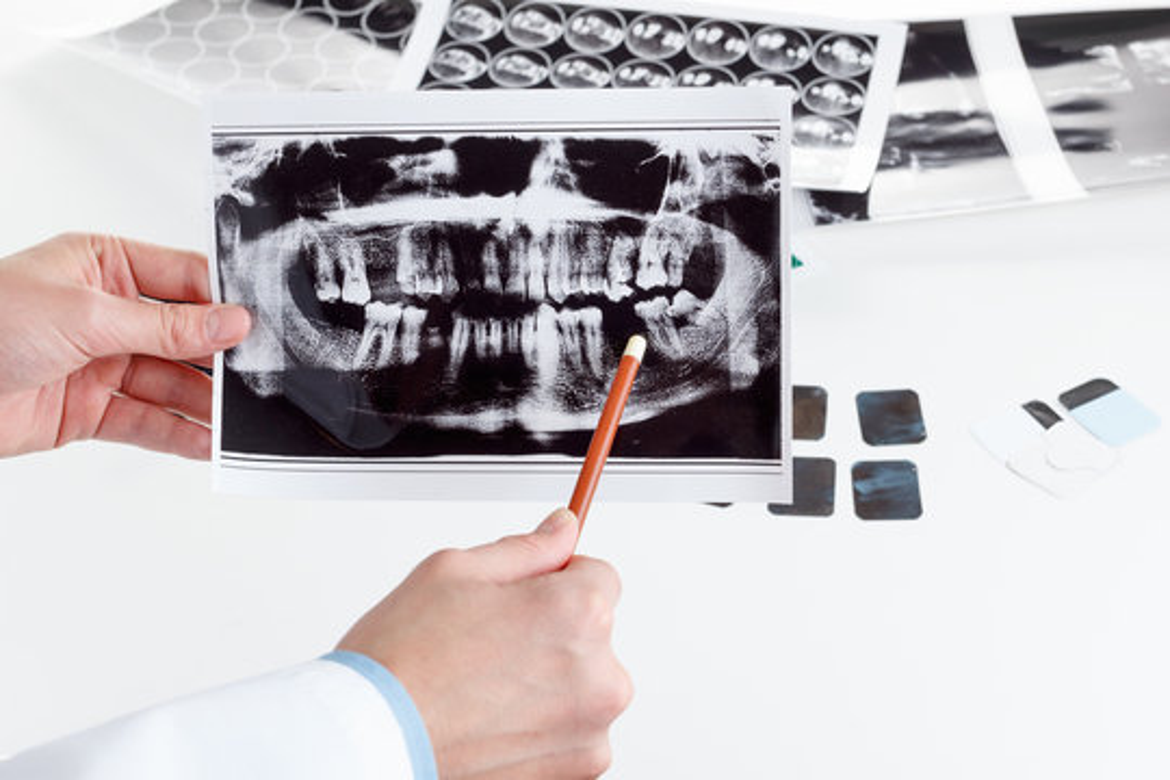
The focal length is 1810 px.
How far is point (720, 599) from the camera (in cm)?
65.7
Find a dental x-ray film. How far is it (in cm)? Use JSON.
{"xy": [501, 293], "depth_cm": 68.8}
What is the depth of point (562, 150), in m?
0.687
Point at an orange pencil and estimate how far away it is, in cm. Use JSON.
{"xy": [607, 430], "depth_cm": 61.5}
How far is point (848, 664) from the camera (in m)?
0.637
